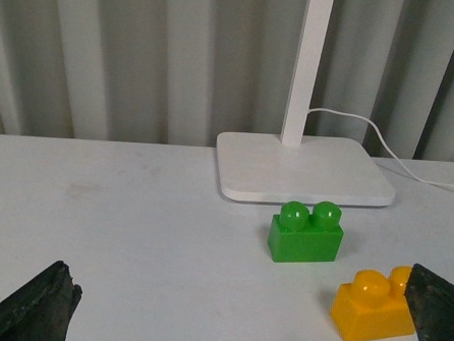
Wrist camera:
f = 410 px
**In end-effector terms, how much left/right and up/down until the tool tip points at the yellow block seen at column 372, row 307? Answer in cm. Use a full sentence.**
In its own frame, the gripper should go toward the yellow block seen at column 372, row 307 by 12.4 cm to the right and 15.9 cm down.

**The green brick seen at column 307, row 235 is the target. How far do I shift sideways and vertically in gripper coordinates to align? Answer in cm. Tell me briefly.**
Go 9.5 cm to the right and 15.5 cm down.

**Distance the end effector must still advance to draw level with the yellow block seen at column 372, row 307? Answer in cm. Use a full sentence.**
In the pointing direction, the distance still to close between the jaws and the yellow block seen at column 372, row 307 is 14.9 cm.

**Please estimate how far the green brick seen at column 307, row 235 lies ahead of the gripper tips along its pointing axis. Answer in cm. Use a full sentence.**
Along where the gripper points, the separation between its tips and the green brick seen at column 307, row 235 is 24.0 cm.

